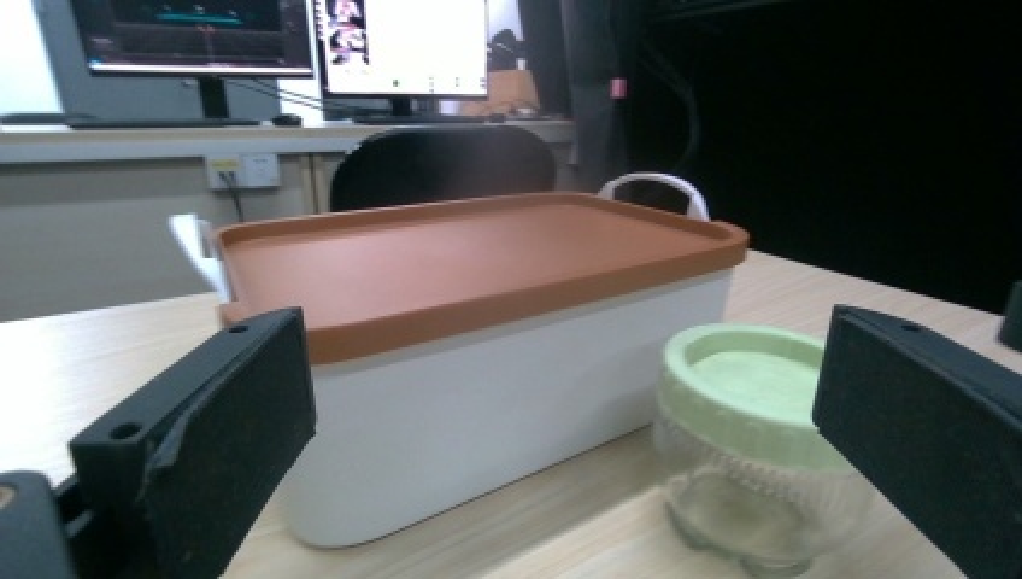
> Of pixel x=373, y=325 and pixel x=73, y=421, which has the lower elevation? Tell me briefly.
It's pixel x=73, y=421.
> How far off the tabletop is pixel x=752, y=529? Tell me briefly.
It's 1.0 inches up.
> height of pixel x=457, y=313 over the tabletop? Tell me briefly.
Its height is 3.7 inches.
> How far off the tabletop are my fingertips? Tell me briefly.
The drop is 4.7 inches.
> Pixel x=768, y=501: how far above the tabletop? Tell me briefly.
Its height is 1.6 inches.
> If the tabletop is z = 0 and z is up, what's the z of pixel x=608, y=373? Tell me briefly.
Its height is 1.8 inches.
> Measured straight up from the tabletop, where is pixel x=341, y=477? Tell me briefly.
Its height is 1.5 inches.
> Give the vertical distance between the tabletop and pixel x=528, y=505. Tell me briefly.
It's 0.0 inches up.
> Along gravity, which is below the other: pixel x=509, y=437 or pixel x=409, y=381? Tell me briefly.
It's pixel x=509, y=437.
